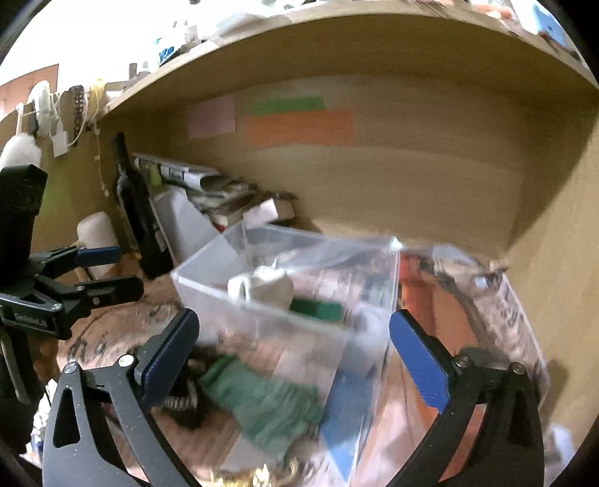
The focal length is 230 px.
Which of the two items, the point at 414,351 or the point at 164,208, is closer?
the point at 414,351

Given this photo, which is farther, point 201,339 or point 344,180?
point 344,180

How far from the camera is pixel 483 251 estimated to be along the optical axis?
311 mm

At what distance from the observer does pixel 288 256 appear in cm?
38.3

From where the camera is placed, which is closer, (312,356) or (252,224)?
(312,356)

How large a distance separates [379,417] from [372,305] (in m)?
0.163

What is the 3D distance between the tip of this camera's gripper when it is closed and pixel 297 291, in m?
0.208

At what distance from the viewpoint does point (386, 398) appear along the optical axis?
0.587 ft

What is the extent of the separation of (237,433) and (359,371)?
13.6 cm

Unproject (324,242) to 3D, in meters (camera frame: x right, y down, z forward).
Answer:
(0.043, -0.007, 0.324)

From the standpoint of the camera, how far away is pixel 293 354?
9.31 inches

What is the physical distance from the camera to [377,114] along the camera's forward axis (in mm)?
301

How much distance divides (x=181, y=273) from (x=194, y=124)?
380mm

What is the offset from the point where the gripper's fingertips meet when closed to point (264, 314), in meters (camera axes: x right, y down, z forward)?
(-0.029, 0.027, 0.084)

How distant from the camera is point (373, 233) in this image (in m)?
0.403

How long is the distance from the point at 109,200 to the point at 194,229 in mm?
223

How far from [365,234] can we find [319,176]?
0.134 meters

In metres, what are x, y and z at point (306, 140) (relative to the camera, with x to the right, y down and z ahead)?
(0.021, -0.188, 0.373)

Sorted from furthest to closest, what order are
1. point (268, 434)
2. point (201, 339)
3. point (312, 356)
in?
1. point (201, 339)
2. point (312, 356)
3. point (268, 434)

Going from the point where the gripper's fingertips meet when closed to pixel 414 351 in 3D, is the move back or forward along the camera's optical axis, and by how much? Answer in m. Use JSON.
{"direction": "back", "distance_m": 0.053}

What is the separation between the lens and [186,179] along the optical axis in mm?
363

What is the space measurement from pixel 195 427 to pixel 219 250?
0.241m

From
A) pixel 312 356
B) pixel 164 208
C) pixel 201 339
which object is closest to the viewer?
pixel 312 356

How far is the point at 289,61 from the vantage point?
8.88 inches

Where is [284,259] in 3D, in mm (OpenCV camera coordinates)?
(-16, 19, 385)

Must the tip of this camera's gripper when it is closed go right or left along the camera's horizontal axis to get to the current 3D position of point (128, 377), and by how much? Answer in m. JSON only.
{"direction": "left", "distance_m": 0.055}

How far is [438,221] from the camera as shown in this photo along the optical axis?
337 millimetres
